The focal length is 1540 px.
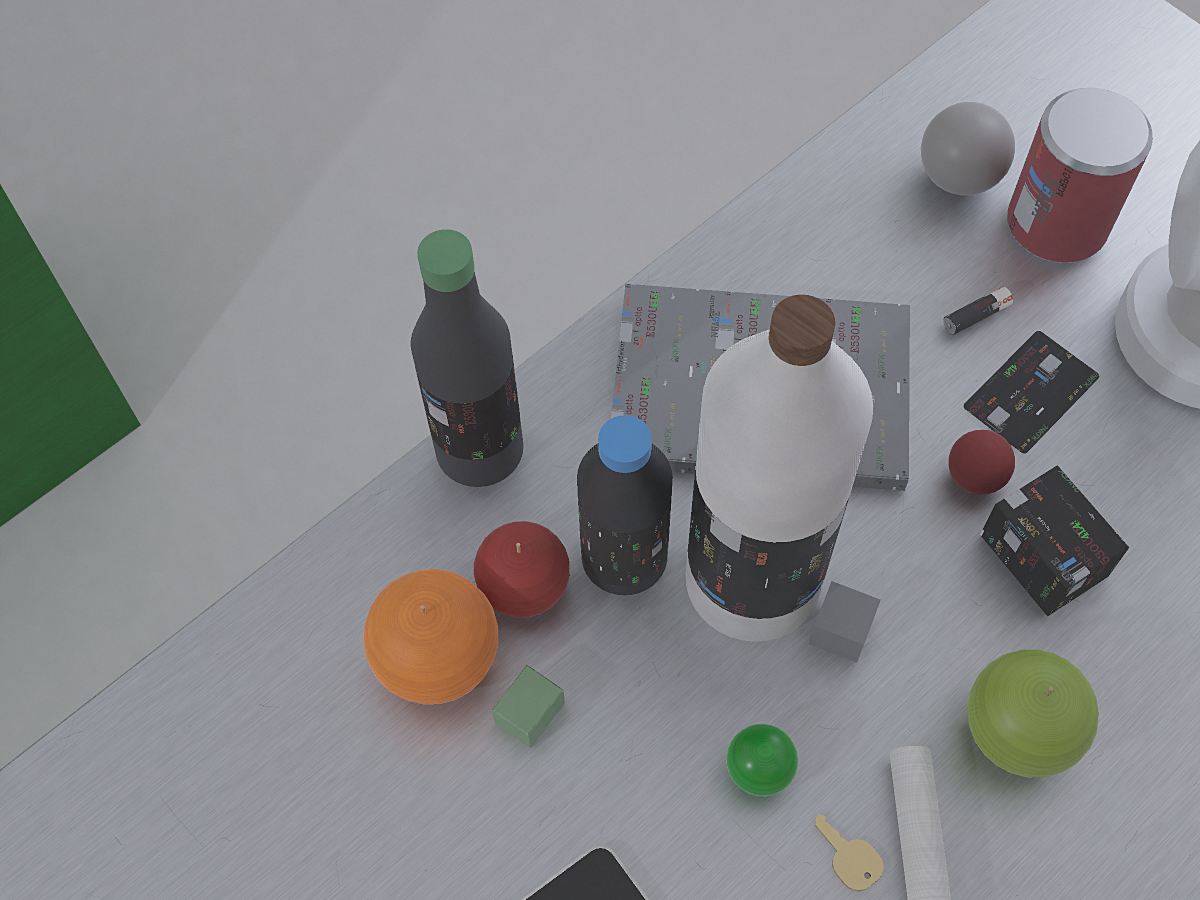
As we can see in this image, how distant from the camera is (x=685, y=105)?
2376 millimetres

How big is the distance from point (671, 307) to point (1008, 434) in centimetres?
24.6

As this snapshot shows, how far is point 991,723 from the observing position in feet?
2.942

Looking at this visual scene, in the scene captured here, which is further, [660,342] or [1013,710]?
[660,342]

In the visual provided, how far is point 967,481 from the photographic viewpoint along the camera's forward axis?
99.9 centimetres

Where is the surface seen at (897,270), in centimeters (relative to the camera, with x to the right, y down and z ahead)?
(21.4, -12.9, 110.8)

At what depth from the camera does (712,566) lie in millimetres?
907

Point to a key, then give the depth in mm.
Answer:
[851, 858], 912 mm

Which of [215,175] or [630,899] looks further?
[215,175]

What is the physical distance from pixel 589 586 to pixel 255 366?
128.3 centimetres

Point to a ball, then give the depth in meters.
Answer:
[981, 462], 0.991 meters

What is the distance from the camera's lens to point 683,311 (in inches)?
42.28

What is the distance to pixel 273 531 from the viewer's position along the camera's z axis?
2.052 m

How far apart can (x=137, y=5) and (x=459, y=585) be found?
6.141 ft

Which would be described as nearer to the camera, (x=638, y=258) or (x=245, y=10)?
(x=638, y=258)

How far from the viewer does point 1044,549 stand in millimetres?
953

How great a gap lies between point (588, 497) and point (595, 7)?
1.740m

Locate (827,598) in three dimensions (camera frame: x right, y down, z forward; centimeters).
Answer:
(14.1, 9.2, 95.7)

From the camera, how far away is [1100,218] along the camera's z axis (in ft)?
3.474
